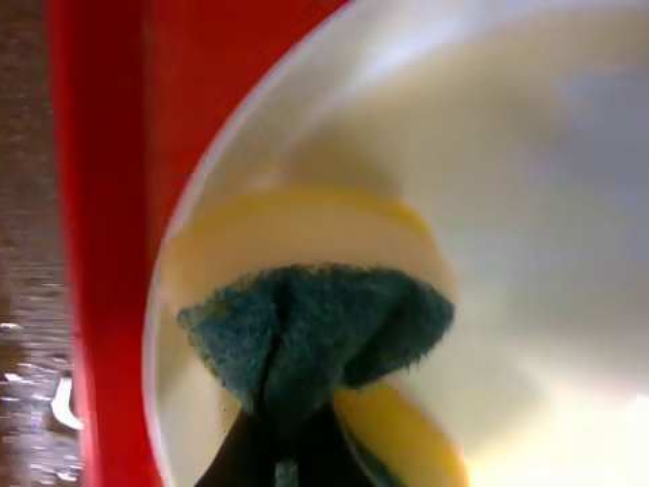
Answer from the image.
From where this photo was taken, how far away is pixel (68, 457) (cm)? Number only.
12.9
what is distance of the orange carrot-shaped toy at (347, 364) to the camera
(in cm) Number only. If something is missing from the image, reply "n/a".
n/a
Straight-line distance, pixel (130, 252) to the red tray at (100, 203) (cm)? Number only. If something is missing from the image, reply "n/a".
1.4
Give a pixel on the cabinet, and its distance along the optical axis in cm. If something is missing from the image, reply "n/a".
n/a
